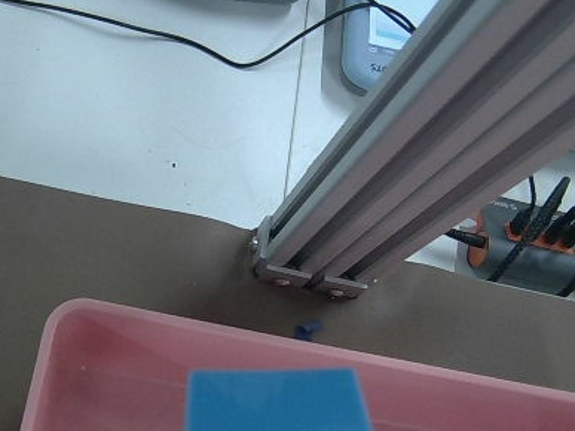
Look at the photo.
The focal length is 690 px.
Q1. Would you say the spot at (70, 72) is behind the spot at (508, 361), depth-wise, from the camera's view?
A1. Yes

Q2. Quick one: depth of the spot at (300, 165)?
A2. 22.1 inches, roughly.

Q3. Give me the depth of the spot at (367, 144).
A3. 10.2 inches from the camera.

